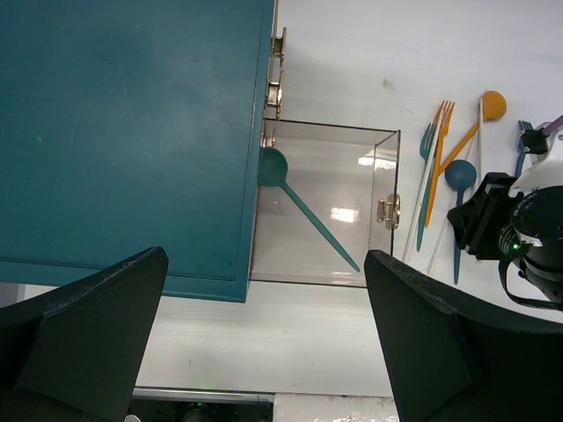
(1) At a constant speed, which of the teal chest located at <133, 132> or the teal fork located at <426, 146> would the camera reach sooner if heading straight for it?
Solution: The teal chest
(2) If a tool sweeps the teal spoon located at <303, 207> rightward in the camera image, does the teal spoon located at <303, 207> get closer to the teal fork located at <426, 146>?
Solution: Yes
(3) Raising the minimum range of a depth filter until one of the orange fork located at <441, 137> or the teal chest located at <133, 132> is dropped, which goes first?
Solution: The teal chest
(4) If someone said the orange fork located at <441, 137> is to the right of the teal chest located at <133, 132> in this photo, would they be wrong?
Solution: No
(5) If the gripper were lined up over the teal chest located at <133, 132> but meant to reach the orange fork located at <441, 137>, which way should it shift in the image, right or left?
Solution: Right
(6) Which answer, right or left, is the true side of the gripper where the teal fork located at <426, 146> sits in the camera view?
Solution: Right
